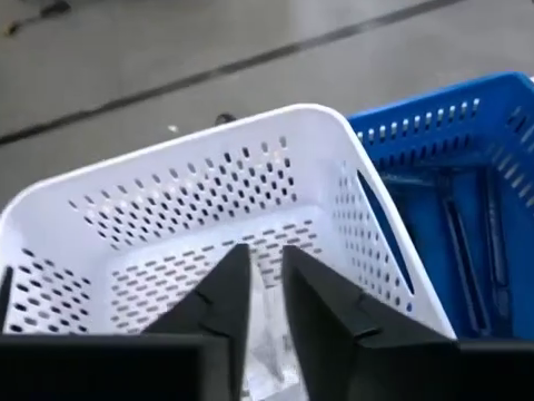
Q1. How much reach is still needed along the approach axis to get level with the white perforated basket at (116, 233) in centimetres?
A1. about 12.7 cm

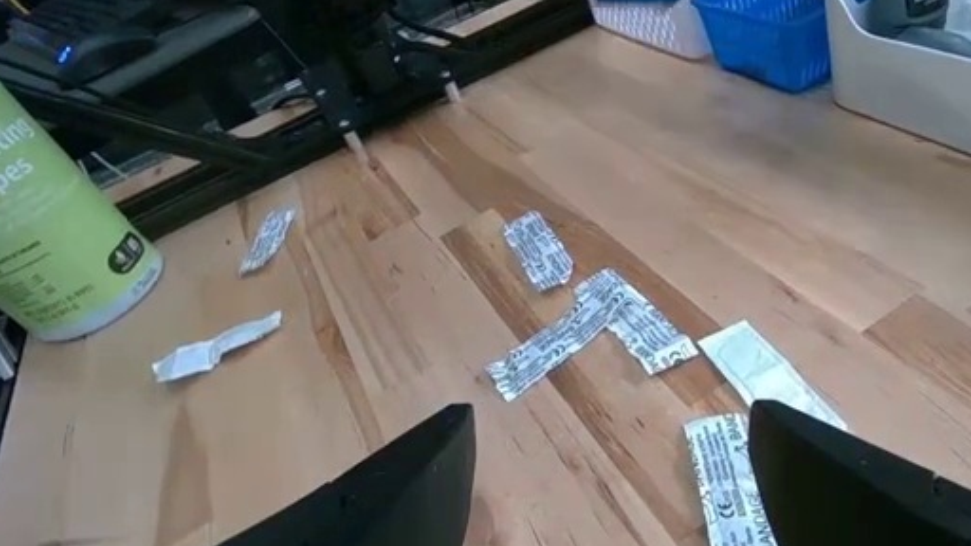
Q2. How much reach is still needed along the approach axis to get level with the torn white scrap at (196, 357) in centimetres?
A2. about 27.1 cm

